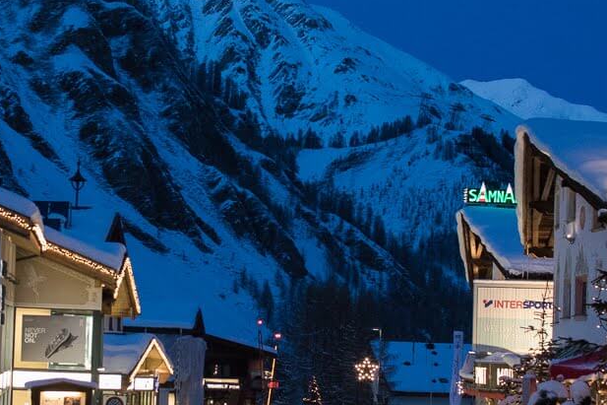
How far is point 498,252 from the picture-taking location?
47.5 metres

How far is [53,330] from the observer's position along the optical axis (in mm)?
43152

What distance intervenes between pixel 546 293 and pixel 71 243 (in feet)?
46.6

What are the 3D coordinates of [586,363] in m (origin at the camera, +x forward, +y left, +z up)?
(25.64, -4.93, -2.80)

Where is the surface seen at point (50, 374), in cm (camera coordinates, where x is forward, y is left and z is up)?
(4281, 755, -515)

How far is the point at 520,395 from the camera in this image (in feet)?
94.6

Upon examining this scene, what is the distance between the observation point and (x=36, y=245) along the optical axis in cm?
4073

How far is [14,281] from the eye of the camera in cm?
4239

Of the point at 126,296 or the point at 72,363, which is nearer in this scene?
the point at 72,363

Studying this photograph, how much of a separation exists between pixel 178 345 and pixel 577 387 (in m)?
61.9

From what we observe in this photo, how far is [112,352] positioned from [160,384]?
15.6m

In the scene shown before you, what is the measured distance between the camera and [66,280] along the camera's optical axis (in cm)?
4364

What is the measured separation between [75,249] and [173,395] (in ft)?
111

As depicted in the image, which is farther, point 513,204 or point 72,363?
point 513,204

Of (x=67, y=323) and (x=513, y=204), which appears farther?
(x=513, y=204)

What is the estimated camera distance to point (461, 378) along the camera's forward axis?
51899 mm

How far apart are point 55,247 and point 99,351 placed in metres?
4.03

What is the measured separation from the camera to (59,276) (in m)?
43.7

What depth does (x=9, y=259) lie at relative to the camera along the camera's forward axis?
135 ft

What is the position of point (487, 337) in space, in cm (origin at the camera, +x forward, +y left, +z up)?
(4448, -558, -411)

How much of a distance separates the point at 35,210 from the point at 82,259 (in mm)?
4027
